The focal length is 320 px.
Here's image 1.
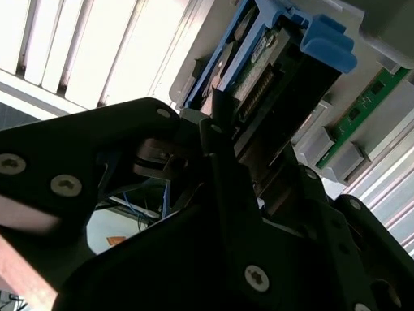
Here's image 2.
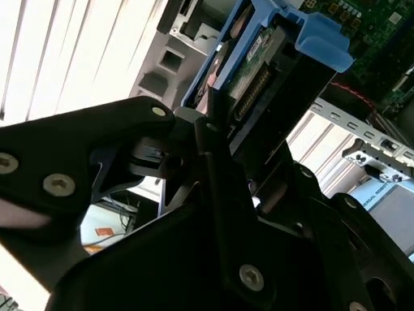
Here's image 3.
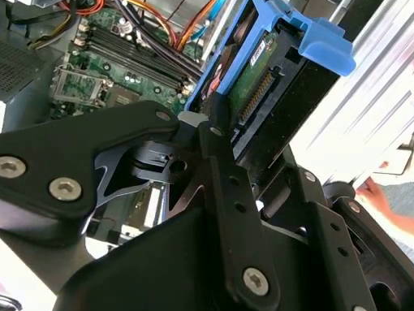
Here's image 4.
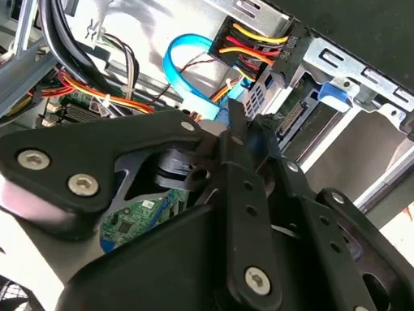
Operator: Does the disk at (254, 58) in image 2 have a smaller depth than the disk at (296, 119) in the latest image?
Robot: Yes
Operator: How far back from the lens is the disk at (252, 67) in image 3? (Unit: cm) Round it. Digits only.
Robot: 14
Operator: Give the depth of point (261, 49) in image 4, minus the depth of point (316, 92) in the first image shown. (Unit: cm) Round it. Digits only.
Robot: 4
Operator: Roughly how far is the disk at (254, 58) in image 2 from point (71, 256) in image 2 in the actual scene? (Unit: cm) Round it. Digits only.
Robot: 11
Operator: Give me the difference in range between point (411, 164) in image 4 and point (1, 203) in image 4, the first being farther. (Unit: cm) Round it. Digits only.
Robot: 11
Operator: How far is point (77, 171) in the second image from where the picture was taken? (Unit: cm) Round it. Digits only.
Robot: 8
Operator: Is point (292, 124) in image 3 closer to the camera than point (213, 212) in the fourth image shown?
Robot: No
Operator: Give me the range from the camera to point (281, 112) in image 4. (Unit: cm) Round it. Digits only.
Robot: 19
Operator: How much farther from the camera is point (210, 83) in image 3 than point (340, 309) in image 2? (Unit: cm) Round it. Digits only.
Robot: 11
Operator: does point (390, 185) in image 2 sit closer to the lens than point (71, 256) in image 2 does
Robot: No
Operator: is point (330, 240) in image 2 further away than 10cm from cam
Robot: No
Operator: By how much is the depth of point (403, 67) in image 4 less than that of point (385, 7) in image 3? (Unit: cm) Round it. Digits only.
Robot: 26
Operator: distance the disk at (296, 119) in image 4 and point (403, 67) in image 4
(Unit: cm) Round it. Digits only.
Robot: 6
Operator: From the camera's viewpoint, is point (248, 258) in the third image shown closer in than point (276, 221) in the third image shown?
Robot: Yes
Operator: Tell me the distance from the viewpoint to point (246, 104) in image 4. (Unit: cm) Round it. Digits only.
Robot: 23
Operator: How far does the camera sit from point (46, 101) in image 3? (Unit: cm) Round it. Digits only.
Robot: 45
